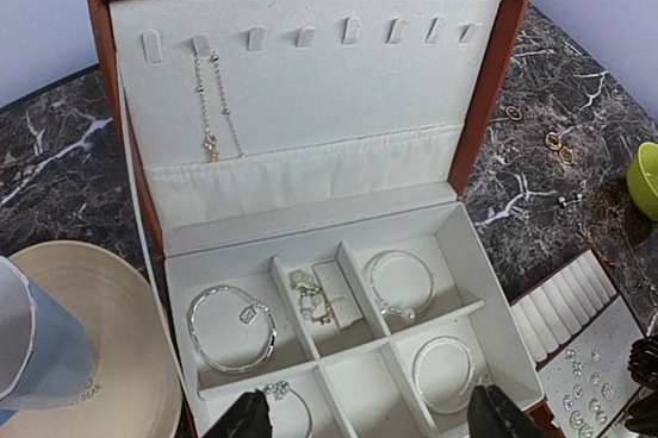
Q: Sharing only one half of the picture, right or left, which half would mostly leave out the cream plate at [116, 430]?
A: Right.
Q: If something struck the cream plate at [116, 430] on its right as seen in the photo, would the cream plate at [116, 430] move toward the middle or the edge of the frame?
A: The edge.
